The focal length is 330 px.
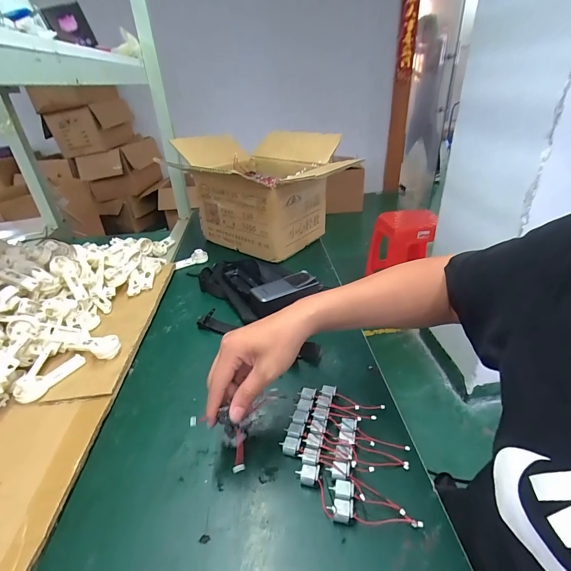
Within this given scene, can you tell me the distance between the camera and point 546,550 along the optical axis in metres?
0.226

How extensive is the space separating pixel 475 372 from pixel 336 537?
1.143 m

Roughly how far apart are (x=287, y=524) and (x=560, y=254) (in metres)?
0.351

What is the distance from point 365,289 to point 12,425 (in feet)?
1.598

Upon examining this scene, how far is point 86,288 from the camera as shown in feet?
2.066

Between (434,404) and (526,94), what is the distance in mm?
1172

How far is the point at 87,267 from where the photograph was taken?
0.661 m

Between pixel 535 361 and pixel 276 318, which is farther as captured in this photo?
pixel 276 318

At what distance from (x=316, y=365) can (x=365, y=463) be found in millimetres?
173

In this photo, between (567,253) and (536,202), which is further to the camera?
(536,202)

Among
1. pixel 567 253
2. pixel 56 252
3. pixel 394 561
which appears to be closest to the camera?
pixel 567 253

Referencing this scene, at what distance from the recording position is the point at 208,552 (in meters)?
0.316

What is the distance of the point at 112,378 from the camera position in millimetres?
483

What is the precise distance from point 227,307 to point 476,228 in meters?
1.287

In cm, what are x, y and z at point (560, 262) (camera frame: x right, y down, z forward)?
(21.2, -1.8, 25.5)

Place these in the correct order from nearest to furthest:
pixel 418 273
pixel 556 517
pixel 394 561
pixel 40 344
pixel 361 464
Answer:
pixel 556 517
pixel 394 561
pixel 361 464
pixel 418 273
pixel 40 344

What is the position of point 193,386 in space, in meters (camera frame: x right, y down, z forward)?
(-0.136, 0.149, 0.487)

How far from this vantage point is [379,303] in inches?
15.90

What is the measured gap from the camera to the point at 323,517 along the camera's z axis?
34.2cm

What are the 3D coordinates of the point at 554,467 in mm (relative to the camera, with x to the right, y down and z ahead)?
(177, 119, 217)

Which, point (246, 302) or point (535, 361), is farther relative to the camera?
point (246, 302)

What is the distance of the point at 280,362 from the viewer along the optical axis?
36.1cm

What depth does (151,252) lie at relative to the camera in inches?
33.39
